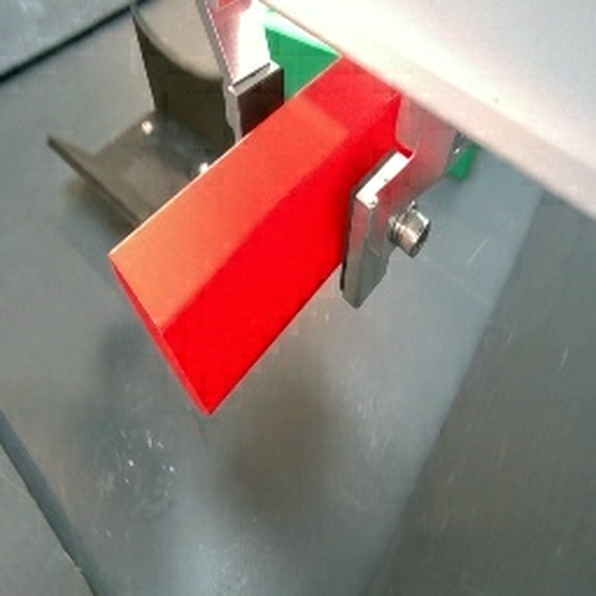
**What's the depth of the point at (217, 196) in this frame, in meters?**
Its depth is about 0.103 m.

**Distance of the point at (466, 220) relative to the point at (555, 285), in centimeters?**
That's roughly 8.4 cm.

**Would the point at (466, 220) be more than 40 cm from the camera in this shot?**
Nope.

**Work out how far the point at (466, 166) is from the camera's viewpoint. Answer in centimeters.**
30.4 cm, roughly.

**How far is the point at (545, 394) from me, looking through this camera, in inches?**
I'd estimate 6.8 in.

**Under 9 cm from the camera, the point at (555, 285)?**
Nope.

